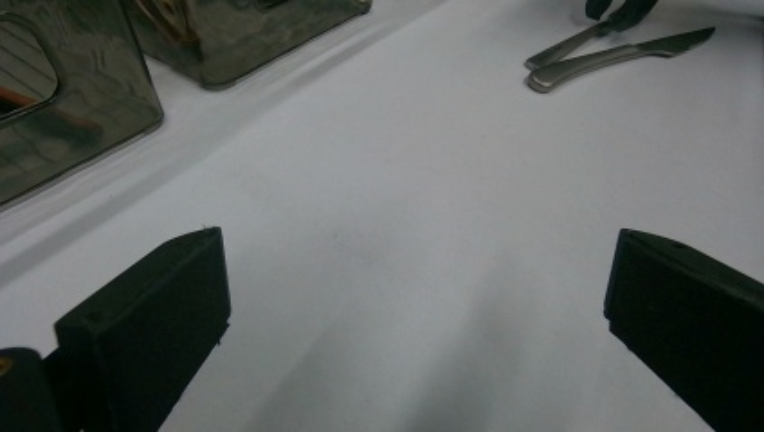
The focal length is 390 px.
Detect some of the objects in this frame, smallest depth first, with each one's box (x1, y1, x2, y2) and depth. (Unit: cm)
1. transparent gray plastic bin: [0, 0, 162, 205], 14.6 cm
2. transparent gray plastic bin: [123, 0, 371, 90], 18.9 cm
3. silver table knife: [526, 27, 715, 94], 24.2 cm
4. silver table knife: [524, 20, 614, 70], 27.4 cm

